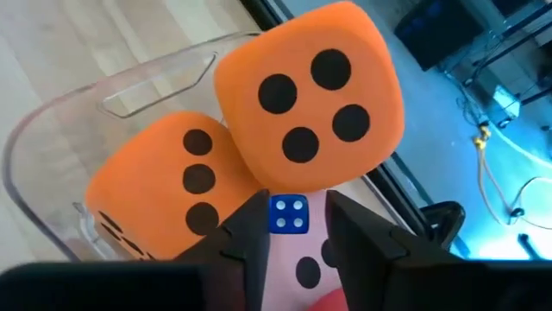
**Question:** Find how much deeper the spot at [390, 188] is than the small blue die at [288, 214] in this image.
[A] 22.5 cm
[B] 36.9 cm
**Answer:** [A]

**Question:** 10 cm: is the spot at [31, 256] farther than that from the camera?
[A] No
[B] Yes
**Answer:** [B]

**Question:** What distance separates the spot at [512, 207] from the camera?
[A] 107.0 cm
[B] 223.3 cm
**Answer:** [B]

